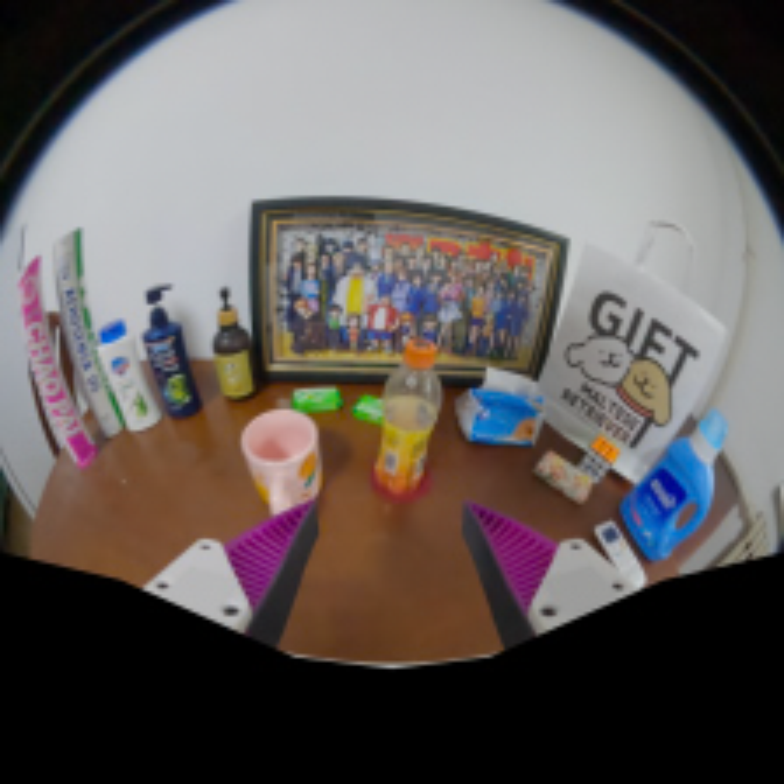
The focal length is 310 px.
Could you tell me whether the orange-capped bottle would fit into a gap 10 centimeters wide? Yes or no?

yes

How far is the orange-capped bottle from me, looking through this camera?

32.2 centimeters

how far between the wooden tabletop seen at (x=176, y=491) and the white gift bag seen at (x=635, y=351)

74.9 centimeters

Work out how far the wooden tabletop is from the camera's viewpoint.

34.4 centimeters

